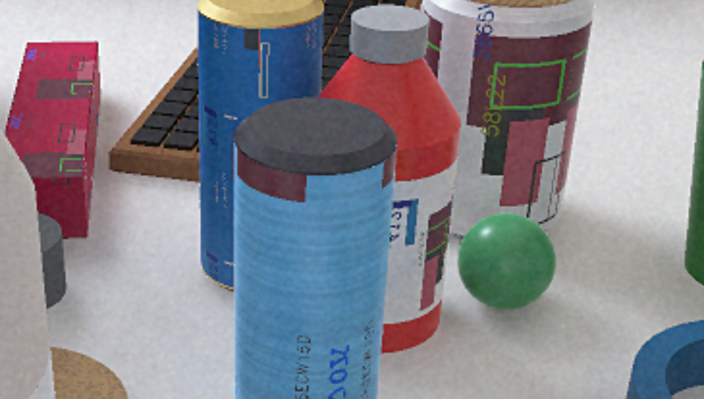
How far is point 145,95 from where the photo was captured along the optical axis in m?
0.747

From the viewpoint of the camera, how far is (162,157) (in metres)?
0.642

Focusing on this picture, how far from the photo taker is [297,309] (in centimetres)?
39.6

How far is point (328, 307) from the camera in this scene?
397 millimetres

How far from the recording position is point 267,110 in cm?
40.2

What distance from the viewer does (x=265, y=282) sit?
0.396 metres

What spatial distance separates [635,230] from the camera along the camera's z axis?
2.040 ft

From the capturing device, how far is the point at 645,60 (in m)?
0.830

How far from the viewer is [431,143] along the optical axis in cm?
47.5
